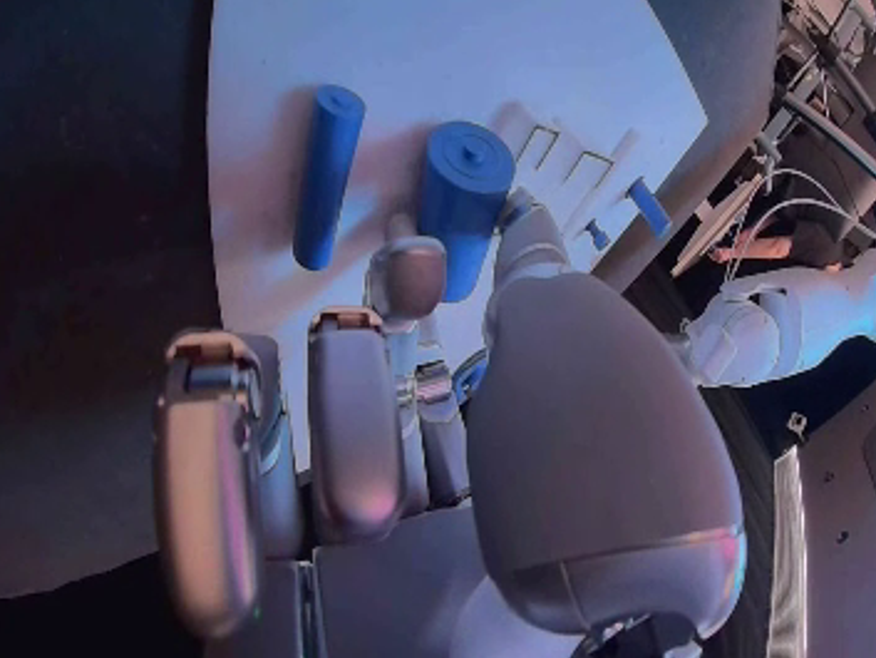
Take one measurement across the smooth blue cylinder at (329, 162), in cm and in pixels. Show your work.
Actual size ≈ 4.9 cm
Edges: (312, 269), (342, 88)
Apparent size = √((342 − 312)² + (269 − 88)²) = 183 px
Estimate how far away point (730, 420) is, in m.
1.820
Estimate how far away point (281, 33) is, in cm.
6.4
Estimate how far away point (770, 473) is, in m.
1.837
